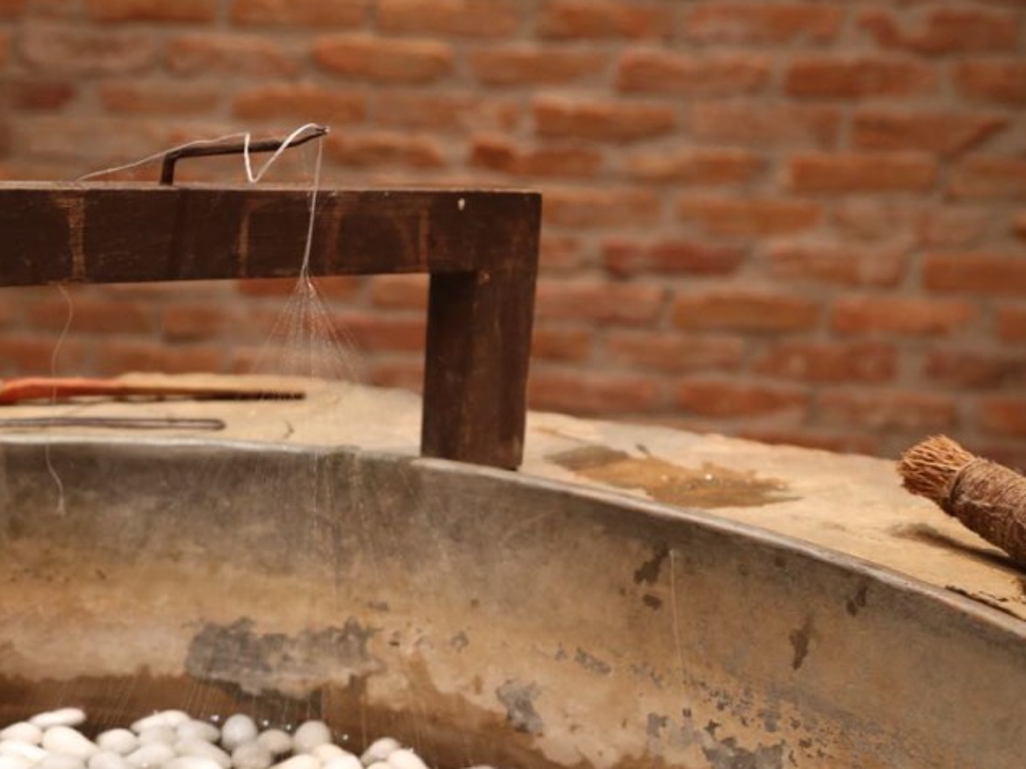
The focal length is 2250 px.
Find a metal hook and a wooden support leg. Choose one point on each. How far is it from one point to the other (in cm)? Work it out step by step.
Metal hook: at (235, 149), depth ≈ 140.5 cm
Wooden support leg: at (478, 365), depth ≈ 153.1 cm
Offset in the image plane ≈ 20.3 cm
Depth offset = 153.1 − 140.5 = 12.6 cm
Straight-line distance = √(offset in the image plane² + depth offset²) = √(20.3² + 12.6²) = 23.9 cm
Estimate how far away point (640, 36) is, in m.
2.256
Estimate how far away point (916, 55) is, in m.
2.218
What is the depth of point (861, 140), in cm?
225.0
